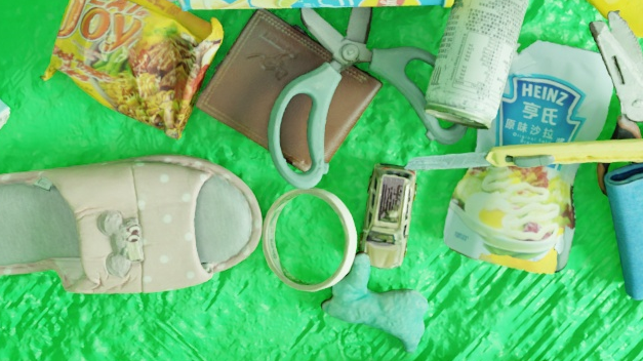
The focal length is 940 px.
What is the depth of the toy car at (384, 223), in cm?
79.2
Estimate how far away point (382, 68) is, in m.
0.755
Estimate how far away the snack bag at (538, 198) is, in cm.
78.4
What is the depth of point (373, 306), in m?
0.782
